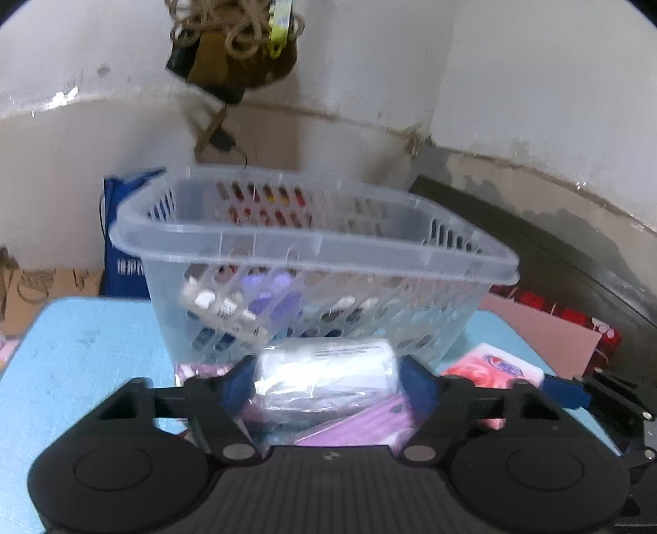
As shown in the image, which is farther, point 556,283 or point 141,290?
point 556,283

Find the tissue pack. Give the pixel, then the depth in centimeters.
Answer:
(492, 366), 16.3 centimeters

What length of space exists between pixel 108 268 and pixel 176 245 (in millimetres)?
666

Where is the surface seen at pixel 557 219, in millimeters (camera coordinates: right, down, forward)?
(759, -233, 781)

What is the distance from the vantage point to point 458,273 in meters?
0.178

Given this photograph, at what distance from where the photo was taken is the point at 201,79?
0.460 metres

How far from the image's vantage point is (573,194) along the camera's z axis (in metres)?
0.722

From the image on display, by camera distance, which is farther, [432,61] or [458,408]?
[432,61]

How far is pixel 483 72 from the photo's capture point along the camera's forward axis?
865 millimetres

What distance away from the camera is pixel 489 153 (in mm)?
946

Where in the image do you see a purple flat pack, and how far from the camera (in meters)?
[361,423], 0.120 meters

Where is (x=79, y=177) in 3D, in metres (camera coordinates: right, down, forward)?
(-0.623, -0.283, 0.541)

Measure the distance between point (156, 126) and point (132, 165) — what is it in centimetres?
11.6

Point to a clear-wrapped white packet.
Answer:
(328,366)

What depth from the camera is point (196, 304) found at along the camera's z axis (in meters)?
0.165

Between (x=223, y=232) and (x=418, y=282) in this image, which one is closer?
(x=223, y=232)

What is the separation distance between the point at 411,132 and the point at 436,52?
40.0cm

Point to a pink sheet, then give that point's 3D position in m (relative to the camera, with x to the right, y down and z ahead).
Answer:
(546, 329), at (0.580, 0.104, 0.658)

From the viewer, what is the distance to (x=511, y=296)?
0.786 m

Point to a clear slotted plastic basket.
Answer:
(263, 242)

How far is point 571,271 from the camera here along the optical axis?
0.731 m

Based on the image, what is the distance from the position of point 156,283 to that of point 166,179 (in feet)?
0.397
